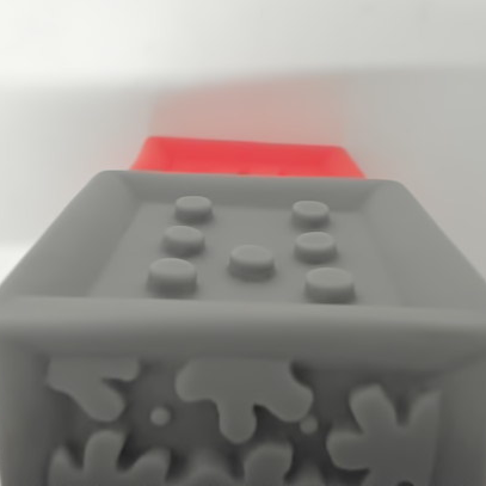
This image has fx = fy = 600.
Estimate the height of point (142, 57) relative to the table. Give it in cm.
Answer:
About 0.0 cm
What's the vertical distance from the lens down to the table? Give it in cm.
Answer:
About 16.1 cm
